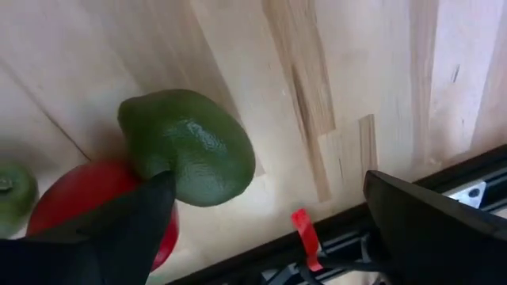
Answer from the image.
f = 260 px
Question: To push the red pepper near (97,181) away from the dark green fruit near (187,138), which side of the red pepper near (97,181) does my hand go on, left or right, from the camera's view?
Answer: right

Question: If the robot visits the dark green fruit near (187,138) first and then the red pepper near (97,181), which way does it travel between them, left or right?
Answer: left

